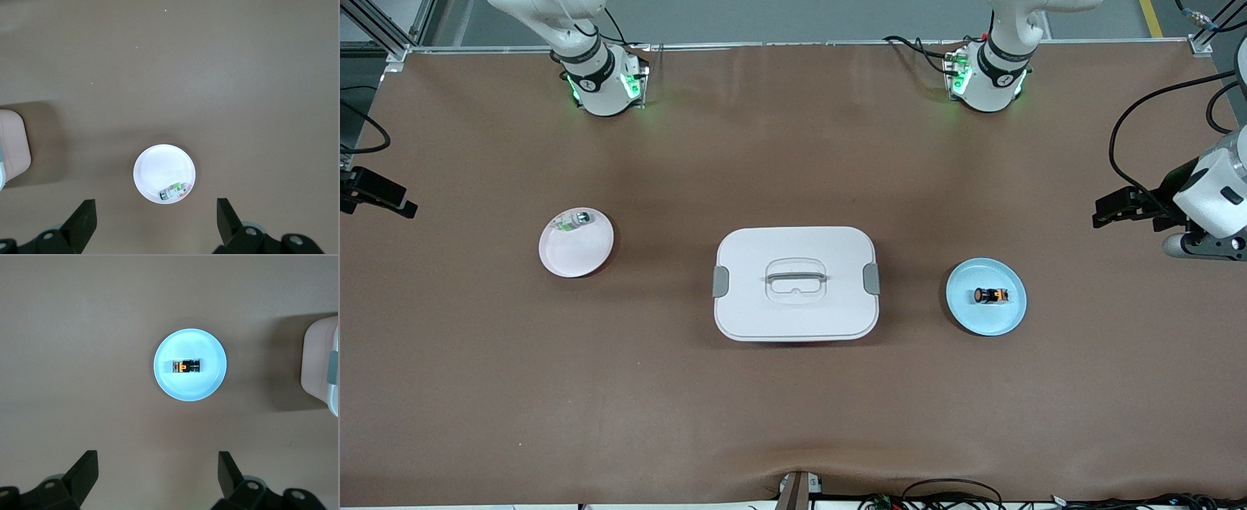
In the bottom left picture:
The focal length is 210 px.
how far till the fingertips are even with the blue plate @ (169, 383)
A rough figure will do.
15 inches

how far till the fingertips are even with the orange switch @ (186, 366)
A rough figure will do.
14 inches

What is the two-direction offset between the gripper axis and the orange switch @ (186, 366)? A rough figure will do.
Right: 2 inches, then up: 3 inches

